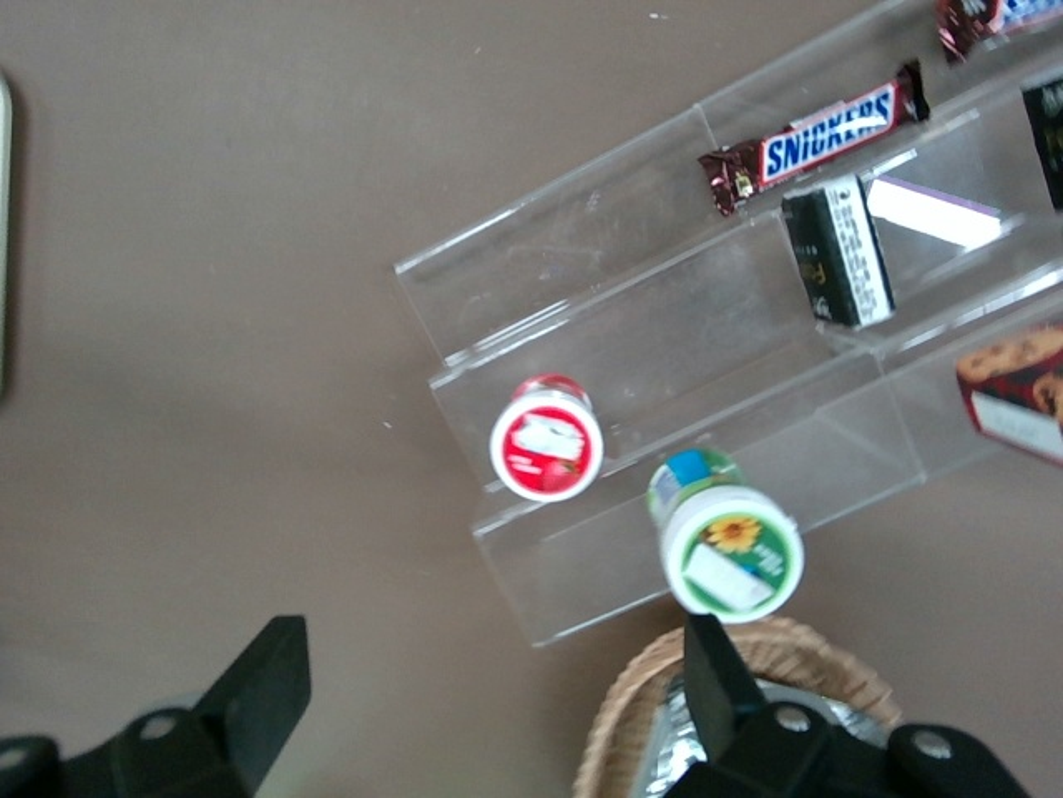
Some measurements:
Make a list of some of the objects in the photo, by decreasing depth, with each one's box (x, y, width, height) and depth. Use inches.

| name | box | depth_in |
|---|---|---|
| wicker basket | [573, 617, 327, 181] | 19.2 |
| silver foil packet | [628, 675, 261, 123] | 17.8 |
| brown Snickers bar | [699, 62, 231, 154] | 16.2 |
| small black box | [782, 176, 112, 152] | 12.6 |
| red white round container | [490, 374, 113, 128] | 12.3 |
| red cookie box | [957, 323, 106, 143] | 10.9 |
| green white round container | [648, 449, 156, 174] | 10.1 |

